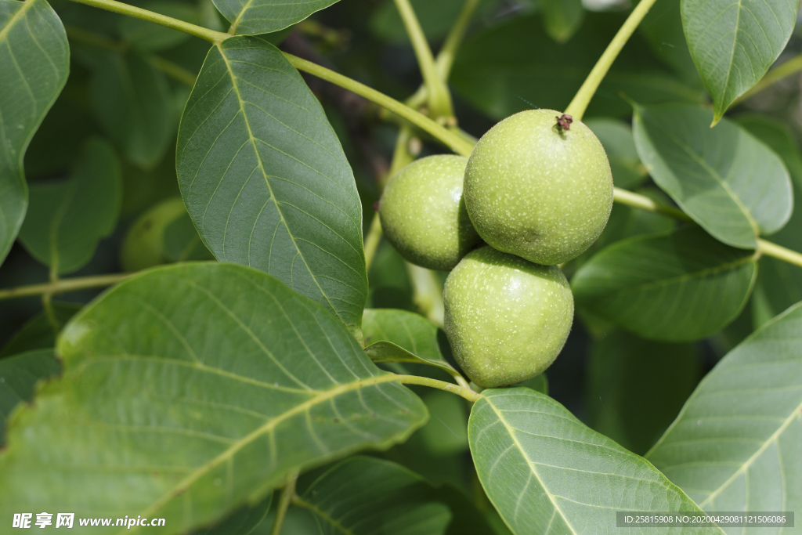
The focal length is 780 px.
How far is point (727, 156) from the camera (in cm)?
28.2
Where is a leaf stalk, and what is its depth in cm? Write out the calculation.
Position in the image: (441, 387)
Edges: (399, 375), (481, 397)
Span in the image = √((481 − 399)² + (397 − 375)²) = 85 px
Physical span ≈ 2.4 cm
Distance from the camera = focal length × physical span ÷ span in the image = 780 × 2.4 ÷ 85 = 22.0 cm
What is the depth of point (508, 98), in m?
0.36
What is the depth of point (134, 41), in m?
0.35
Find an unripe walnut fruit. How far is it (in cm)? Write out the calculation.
Position in the image: (540, 187)
Edges: (506, 120), (573, 258)
Span in the image = √((573 − 506)² + (258 − 120)²) = 153 px
Physical span ≈ 4.1 cm
Distance from the camera = focal length × physical span ÷ span in the image = 780 × 4.1 ÷ 153 = 20.9 cm
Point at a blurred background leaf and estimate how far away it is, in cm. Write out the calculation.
Position in the image: (667, 284)
Edges: (572, 287), (754, 280)
Span in the image = √((754 − 572)² + (287 − 280)²) = 182 px
Physical span ≈ 6.5 cm
Distance from the camera = focal length × physical span ÷ span in the image = 780 × 6.5 ÷ 182 = 27.9 cm
